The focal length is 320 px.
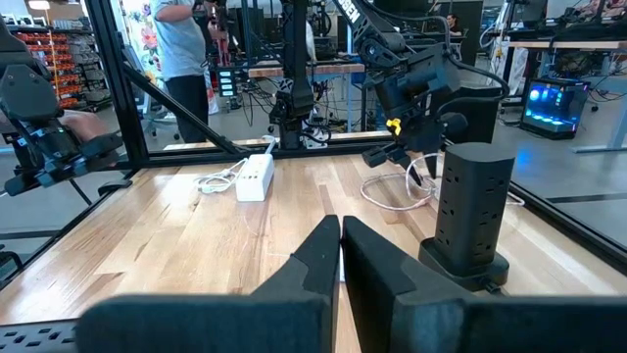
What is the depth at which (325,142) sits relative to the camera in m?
0.776

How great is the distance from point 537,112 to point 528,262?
3.388 meters

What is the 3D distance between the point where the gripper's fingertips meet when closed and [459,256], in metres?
0.273

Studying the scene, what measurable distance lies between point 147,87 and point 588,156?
316.2 centimetres

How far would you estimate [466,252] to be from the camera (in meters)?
0.325

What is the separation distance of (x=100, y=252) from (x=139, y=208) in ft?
0.418

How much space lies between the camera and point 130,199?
0.590 m

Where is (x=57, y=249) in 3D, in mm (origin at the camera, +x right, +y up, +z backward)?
(-364, -108, -450)

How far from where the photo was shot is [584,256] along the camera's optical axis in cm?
38.5

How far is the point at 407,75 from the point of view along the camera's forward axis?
504 millimetres

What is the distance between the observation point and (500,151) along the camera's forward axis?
0.975ft

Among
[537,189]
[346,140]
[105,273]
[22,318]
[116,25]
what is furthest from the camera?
[537,189]

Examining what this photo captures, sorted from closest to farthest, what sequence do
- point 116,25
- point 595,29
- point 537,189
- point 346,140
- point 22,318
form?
point 22,318 < point 116,25 < point 346,140 < point 537,189 < point 595,29

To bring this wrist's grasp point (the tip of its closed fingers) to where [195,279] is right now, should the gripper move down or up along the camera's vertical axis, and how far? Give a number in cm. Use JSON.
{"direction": "down", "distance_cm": 10.8}

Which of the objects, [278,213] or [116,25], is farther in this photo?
[116,25]

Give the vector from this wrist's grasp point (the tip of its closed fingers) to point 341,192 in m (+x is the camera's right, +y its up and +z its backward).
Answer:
(0.043, -0.015, -0.467)

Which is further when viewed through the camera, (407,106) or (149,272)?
(407,106)

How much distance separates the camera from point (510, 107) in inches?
150.03

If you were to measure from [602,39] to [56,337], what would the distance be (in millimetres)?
3468

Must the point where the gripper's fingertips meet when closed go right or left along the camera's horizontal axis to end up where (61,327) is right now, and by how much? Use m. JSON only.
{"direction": "left", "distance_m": 0.259}

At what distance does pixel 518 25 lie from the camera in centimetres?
346.3

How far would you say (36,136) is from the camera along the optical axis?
40.6 cm

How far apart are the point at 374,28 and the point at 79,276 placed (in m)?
0.549

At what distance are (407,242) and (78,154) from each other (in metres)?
0.466

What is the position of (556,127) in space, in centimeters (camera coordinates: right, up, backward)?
(226.6, 42.5, -290.7)

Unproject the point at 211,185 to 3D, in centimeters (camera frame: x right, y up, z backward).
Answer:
(-19.5, -2.3, -61.4)

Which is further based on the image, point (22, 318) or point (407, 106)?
point (407, 106)
